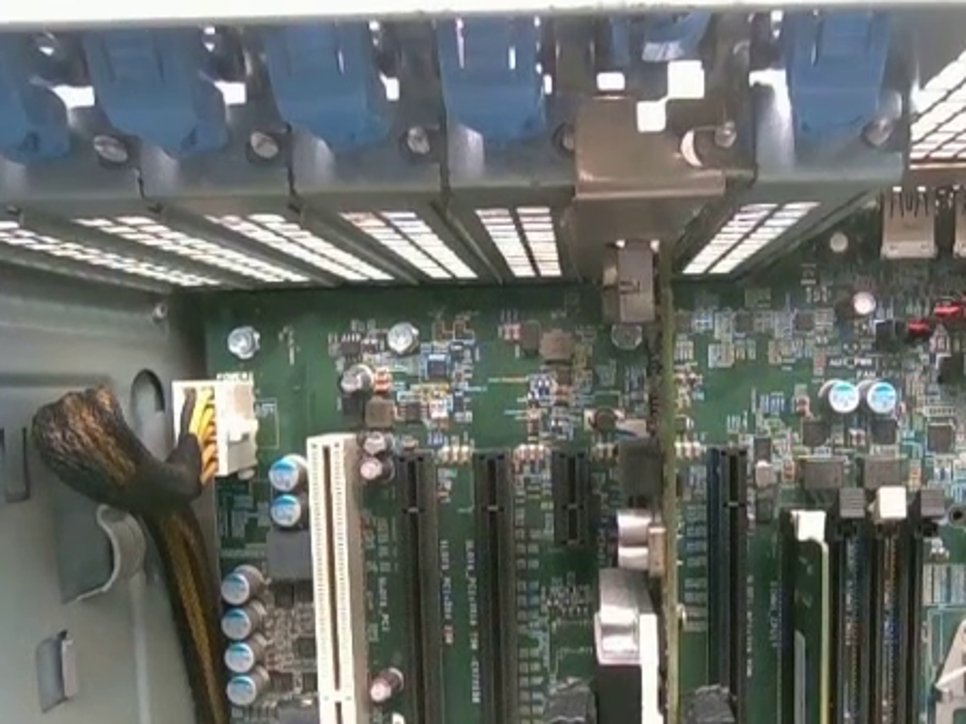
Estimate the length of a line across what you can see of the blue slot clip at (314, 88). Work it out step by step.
Actual size ≈ 1.2 cm
Opposite edges: (276, 98), (376, 74)
Apparent size = √((376 − 276)² + (98 − 74)²) = 103 px
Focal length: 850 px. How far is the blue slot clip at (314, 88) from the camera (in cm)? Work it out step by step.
Distance from the camera = focal length × actual size / apparent size = 850 × 1.2 / 103 = 9.9 cm
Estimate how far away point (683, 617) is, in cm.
22.6
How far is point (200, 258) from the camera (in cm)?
16.8
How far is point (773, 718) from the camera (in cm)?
22.9
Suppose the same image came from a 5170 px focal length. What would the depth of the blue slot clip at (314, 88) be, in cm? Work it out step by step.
Distance from the camera = focal length × actual size / apparent size = 5170 × 1.2 / 103 = 60.2 cm
